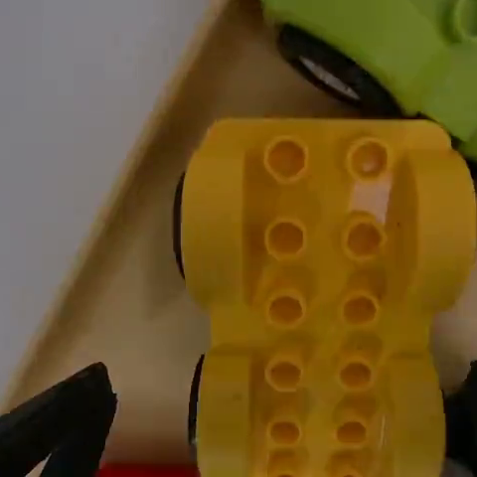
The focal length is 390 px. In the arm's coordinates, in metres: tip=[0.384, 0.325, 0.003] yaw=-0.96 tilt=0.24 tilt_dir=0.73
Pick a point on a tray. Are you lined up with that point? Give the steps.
Tray: at (124, 313)
Spot straight below the gripper: (290, 383)
Gap right in the picture ≈ -0.047 m
Gap up in the picture ≈ 0.011 m
Picture right, in the arm's axes = (cos(yaw), sin(yaw)) = (cos(-0.96), sin(-0.96)) = (0.574, -0.819)
Picture up, in the arm's axes = (-sin(yaw), cos(yaw)) = (0.819, 0.574)
Move = gap right × picture right + gap up × picture up = -0.047 × (0.574, -0.819) + 0.011 × (0.819, 0.574) = (-0.018, 0.045) m
New position = tip + move = (0.384, 0.325) + (-0.018, 0.045) = (0.366, 0.370) m
Distance to move = √((-0.018)² + 0.045²) = 0.048 m
Lined up (within 0.02 m)? 0.048 ≥ 0.02, so no
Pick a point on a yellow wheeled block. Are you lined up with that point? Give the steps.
Yellow wheeled block: at (330, 231)
Spot straight below the gripper: (290, 383)
Gap right in the picture ≈ 0.008 m
Gap up in the picture ≈ 0.039 m
Picture right, in the arm's axes = (cos(yaw), sin(yaw)) = (cos(-0.96), sin(-0.96)) = (0.574, -0.819)
Picture up, in the arm's axes = (-sin(yaw), cos(yaw)) = (0.819, 0.574)
Move = gap right × picture right + gap up × picture up = 0.008 × (0.574, -0.819) + 0.039 × (0.819, 0.574) = (0.037, 0.016) m
New position = tip + move = (0.384, 0.325) + (0.037, 0.016) = (0.421, 0.341) m
Distance to move = √(0.037² + 0.016²) = 0.040 m
Lined up (within 0.02 m)? 0.040 ≥ 0.02, so no
